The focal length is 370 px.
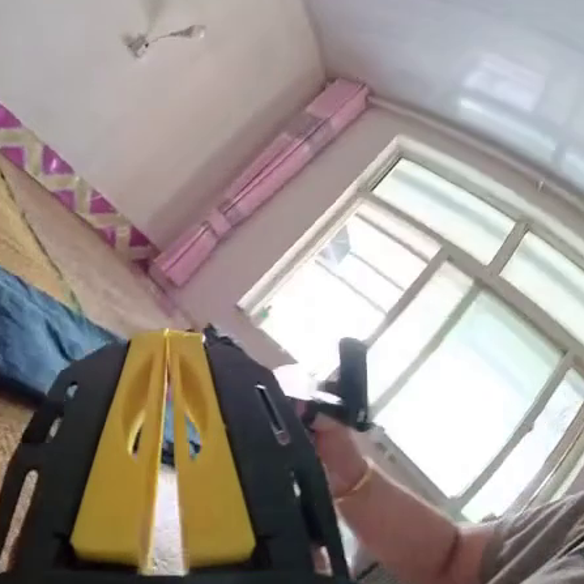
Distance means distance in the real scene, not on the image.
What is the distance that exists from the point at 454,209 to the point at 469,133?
0.69 meters

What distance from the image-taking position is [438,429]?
2.37 m

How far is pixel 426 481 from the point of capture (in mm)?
2160

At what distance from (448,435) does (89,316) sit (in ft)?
7.84

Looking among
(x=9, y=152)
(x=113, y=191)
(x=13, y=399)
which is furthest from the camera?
(x=113, y=191)

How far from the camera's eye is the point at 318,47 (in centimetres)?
330.0

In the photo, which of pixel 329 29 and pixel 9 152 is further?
pixel 329 29

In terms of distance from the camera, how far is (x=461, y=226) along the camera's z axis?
2995 mm

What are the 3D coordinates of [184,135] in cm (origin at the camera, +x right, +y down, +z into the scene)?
(-81.7, -131.8, 282.8)

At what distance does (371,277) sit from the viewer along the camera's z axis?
9.887 ft

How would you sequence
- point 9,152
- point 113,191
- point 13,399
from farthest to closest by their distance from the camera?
point 113,191
point 9,152
point 13,399

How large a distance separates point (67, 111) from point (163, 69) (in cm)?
78.8

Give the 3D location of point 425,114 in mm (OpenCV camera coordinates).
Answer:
(1314, -1614, 3214)

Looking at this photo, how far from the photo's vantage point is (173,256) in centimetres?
302.4

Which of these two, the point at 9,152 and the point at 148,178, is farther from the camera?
the point at 148,178

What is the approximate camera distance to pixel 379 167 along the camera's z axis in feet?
10.94

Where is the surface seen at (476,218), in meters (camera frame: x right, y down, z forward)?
(1.575, -0.614, 2.984)

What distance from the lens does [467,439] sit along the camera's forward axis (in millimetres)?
2283

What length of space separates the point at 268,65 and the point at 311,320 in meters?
2.25

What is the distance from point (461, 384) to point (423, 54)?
247.4cm

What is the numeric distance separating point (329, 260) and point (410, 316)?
829mm

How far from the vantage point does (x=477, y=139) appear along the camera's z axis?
9.644 feet

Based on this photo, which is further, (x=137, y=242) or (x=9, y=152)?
(x=137, y=242)
